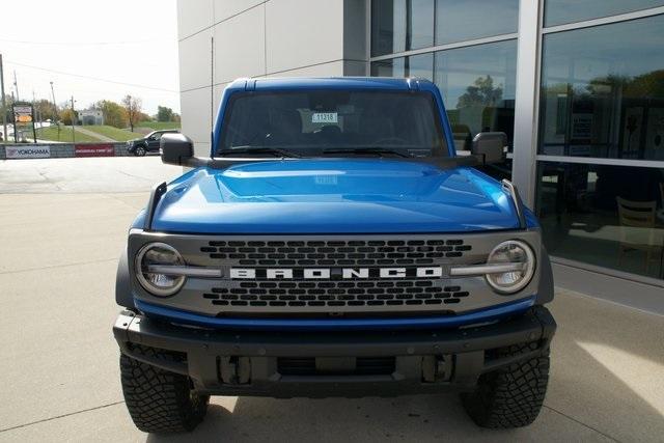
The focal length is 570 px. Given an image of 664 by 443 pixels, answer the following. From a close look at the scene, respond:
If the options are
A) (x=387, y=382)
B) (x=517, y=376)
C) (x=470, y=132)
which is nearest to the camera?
(x=387, y=382)

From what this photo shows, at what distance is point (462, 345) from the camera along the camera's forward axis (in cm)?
234

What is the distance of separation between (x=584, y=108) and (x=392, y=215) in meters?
4.98

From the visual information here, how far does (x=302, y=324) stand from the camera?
2.41 m

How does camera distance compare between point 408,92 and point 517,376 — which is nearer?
point 517,376

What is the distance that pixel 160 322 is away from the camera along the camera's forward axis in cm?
254

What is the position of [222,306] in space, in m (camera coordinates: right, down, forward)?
(-0.46, 0.36, 2.42)

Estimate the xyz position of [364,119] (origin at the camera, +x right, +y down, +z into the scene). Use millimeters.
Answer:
(222, -691, 3896)

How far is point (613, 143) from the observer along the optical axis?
6.14 meters

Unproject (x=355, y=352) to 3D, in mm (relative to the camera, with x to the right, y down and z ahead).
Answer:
(94, 527, 2311)

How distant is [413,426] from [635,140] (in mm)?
4317

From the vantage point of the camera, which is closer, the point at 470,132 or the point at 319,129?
the point at 319,129

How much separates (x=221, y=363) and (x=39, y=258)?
6218mm

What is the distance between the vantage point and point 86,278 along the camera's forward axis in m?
6.48

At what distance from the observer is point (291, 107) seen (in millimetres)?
3941

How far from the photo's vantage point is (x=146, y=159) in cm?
3722

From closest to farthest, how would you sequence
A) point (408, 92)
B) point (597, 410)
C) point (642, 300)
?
point (597, 410), point (408, 92), point (642, 300)

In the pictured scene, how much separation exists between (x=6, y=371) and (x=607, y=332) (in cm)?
448

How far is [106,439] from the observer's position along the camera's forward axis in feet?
10.1

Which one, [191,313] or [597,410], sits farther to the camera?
[597,410]

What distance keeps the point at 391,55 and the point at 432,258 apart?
7780mm

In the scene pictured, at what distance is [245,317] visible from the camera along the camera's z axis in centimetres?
243

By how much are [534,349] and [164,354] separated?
5.39 feet
